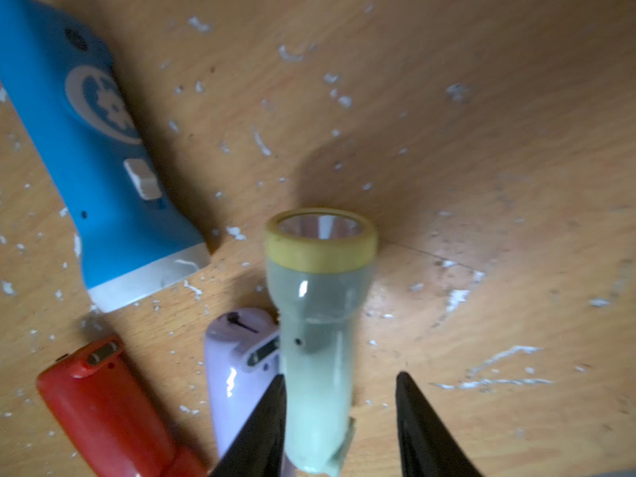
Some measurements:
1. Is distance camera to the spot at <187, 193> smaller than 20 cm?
Yes.
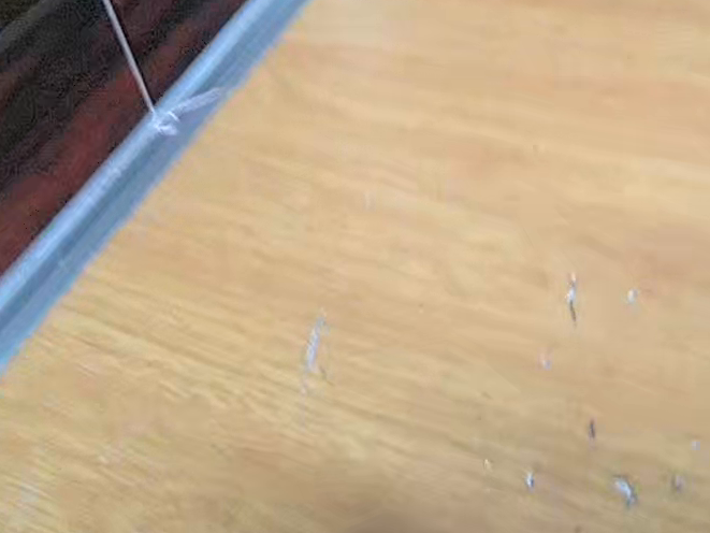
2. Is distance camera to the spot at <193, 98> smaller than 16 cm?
No.
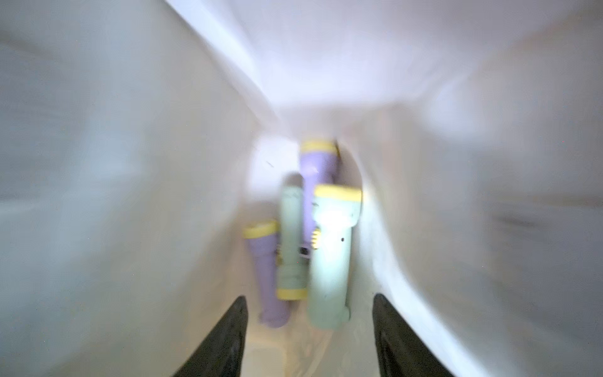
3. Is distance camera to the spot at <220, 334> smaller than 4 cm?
No.
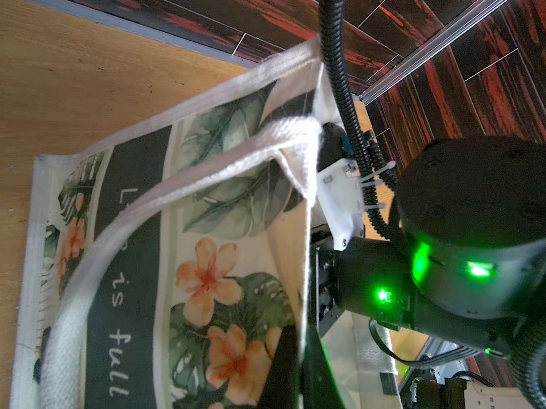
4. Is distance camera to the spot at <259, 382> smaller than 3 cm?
No.
